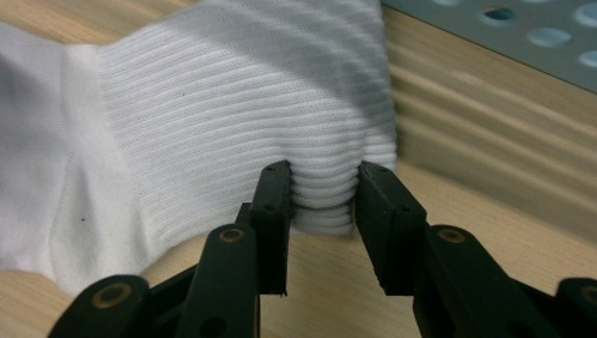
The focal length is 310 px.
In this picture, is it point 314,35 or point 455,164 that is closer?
point 314,35

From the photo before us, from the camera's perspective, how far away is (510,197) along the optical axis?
0.11 metres

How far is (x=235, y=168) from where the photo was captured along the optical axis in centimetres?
9.1

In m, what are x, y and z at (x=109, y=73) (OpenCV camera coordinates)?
(-0.056, -0.028, 0.091)

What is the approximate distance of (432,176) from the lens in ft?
0.36

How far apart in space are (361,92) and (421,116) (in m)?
0.04

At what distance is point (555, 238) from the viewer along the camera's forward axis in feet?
0.36

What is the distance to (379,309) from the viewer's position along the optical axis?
0.12 metres

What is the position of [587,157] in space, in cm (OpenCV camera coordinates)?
(10.1, -0.4, 10.6)

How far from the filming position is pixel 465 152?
0.356 ft

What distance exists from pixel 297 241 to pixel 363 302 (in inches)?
1.35

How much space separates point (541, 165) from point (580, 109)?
0.074 ft

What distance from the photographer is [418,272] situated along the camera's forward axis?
0.07 m

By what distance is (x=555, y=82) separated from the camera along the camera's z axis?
10.4 centimetres

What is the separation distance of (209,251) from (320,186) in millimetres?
38

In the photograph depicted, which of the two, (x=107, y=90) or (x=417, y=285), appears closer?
(x=417, y=285)

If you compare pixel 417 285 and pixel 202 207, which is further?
pixel 202 207
